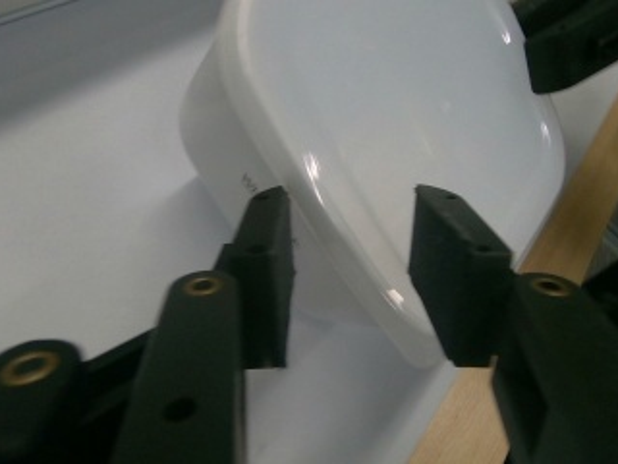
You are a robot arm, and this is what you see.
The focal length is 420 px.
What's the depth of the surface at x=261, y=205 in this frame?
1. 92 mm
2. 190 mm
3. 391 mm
1. 92 mm
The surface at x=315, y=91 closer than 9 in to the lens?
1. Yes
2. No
1. Yes
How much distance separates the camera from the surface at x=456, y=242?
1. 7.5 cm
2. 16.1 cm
1. 7.5 cm
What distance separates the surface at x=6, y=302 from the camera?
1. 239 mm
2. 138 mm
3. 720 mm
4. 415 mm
2. 138 mm
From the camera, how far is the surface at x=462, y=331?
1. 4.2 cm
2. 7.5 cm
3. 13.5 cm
2. 7.5 cm
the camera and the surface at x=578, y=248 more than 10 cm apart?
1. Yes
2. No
1. Yes
